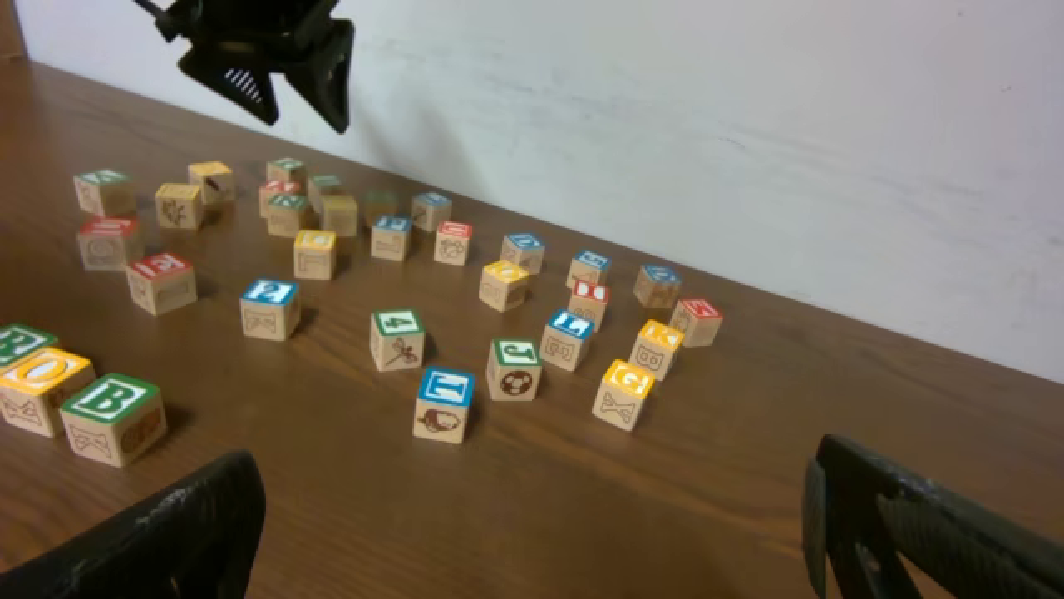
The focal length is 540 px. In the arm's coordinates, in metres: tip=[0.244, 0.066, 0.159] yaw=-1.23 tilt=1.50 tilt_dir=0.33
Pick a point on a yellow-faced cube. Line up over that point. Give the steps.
Yellow-faced cube: pixel (54, 373)
Where the gripper would land: below the picture
Gap right in the picture ≈ -0.225 m
Gap up in the picture ≈ 0.153 m
Picture right, in the arm's axes = (cos(yaw), sin(yaw)) = (cos(-1.23), sin(-1.23)) = (0.334, -0.942)
Picture up, in the arm's axes = (-sin(yaw), cos(yaw)) = (0.942, 0.334)
Move = gap right × picture right + gap up × picture up = -0.225 × (0.334, -0.942) + 0.153 × (0.942, 0.334) = (0.069, 0.263) m
Target = tip + move = (0.244, 0.066) + (0.069, 0.263) = (0.313, 0.329) m
Distance to move = √(0.069² + 0.263²) = 0.272 m
Lined up before moving (within 0.02 m)? 0.272 ≥ 0.02, so no
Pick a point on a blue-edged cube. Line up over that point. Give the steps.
Blue-edged cube: pixel (444, 393)
Where the gripper would land: below the picture
Gap right in the picture ≈ -0.028 m
Gap up in the picture ≈ 0.183 m
Picture right, in the arm's axes = (cos(yaw), sin(yaw)) = (cos(-1.23), sin(-1.23)) = (0.334, -0.942)
Picture up, in the arm's axes = (-sin(yaw), cos(yaw)) = (0.942, 0.334)
Move = gap right × picture right + gap up × picture up = -0.028 × (0.334, -0.942) + 0.183 × (0.942, 0.334) = (0.163, 0.087) m
Target = tip + move = (0.244, 0.066) + (0.163, 0.087) = (0.407, 0.153) m
Distance to move = √(0.163² + 0.087²) = 0.185 m
Lined up before moving (within 0.02 m)? 0.185 ≥ 0.02, so no
